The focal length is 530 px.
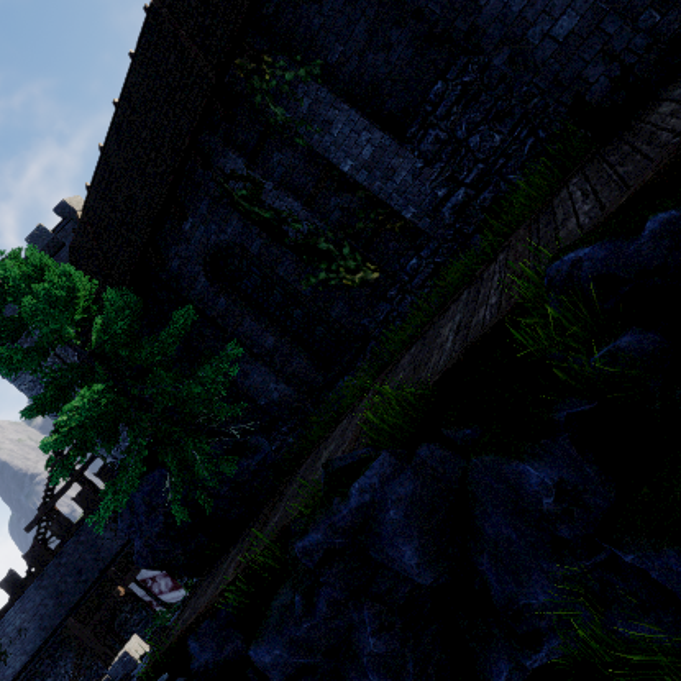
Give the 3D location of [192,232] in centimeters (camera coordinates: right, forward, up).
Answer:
(-352, 1202, 254)

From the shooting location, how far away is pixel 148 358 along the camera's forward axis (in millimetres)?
10943

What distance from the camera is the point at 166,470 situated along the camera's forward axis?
10.9 m

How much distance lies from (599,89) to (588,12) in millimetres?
789

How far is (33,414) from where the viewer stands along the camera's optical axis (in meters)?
10.4

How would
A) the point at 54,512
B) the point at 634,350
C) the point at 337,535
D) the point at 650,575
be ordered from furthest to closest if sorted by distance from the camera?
the point at 54,512
the point at 337,535
the point at 634,350
the point at 650,575

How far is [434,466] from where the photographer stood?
4492 millimetres

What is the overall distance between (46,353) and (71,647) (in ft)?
83.3

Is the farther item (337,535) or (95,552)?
(95,552)

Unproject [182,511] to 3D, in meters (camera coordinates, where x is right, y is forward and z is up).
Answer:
(-3.02, 9.59, -3.24)

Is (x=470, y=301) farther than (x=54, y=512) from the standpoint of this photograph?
No

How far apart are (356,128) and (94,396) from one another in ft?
22.9

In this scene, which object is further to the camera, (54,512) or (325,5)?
(54,512)

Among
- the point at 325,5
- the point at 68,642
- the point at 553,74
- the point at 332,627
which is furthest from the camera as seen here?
the point at 68,642

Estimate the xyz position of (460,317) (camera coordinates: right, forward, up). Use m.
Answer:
(1.41, 6.70, 0.27)

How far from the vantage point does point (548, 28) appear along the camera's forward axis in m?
6.16

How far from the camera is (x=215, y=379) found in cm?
977

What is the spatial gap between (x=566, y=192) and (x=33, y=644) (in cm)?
3349

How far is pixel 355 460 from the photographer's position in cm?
521

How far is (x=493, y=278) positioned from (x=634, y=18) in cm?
296

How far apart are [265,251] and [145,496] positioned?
591cm

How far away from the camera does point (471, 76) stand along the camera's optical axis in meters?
9.12

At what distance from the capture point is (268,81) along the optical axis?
388 inches
